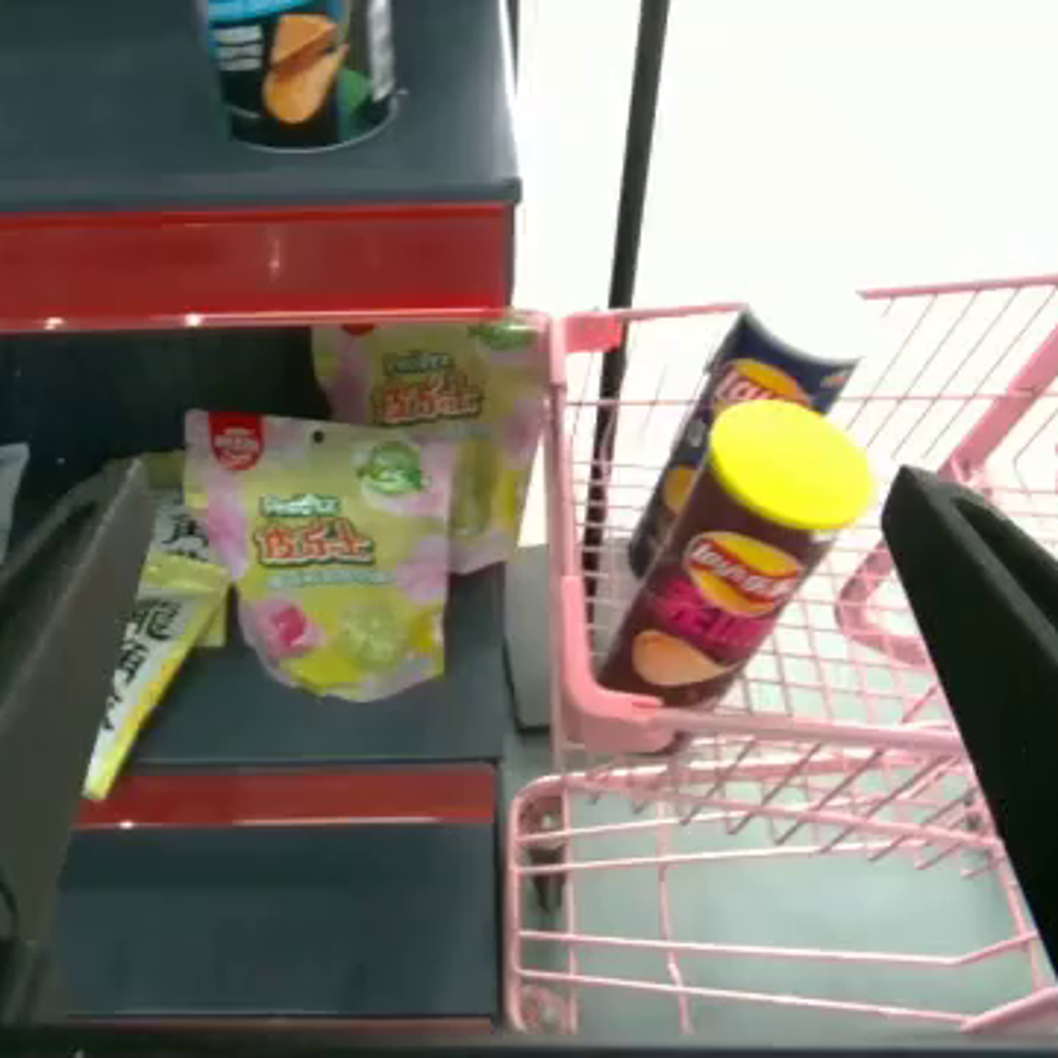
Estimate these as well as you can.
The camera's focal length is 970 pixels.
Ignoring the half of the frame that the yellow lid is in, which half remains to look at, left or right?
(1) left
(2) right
1
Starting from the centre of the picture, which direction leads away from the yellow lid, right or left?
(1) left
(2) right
1
